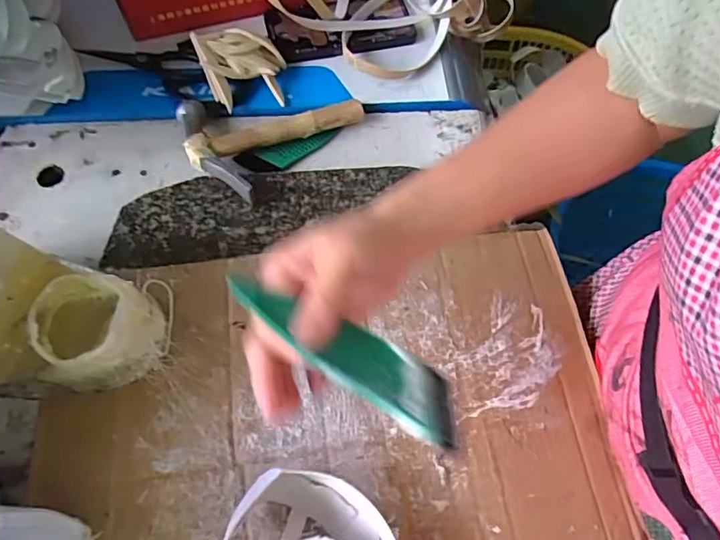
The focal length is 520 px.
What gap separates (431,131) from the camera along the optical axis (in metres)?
0.566

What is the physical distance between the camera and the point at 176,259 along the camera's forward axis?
1.537ft

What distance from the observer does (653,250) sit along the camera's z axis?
16.82 inches

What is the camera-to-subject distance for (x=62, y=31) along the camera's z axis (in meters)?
0.558

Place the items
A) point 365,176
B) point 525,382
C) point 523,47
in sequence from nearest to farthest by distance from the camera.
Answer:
point 525,382 → point 365,176 → point 523,47

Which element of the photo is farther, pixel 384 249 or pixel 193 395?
pixel 193 395

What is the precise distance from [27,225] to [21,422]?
18.4 cm

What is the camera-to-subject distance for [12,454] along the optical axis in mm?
414

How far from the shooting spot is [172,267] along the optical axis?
17.95 inches

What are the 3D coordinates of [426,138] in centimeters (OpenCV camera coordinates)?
(7.2, -14.3, 56.3)

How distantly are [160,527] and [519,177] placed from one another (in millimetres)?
337

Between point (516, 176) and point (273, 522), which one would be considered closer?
point (516, 176)

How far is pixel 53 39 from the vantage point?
53.4cm

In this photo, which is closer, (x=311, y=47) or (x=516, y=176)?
(x=516, y=176)

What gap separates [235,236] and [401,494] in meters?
0.262

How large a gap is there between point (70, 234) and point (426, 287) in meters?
0.335

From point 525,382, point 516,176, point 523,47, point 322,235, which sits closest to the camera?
point 322,235

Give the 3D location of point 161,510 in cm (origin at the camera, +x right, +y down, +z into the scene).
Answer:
(-13.9, 16.9, 37.4)

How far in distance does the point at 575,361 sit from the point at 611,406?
5.0 cm

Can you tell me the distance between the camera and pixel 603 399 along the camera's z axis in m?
0.406

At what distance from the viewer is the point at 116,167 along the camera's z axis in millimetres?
530

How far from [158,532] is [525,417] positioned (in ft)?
0.924

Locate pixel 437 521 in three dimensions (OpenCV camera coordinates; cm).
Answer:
(5.7, 18.2, 37.7)
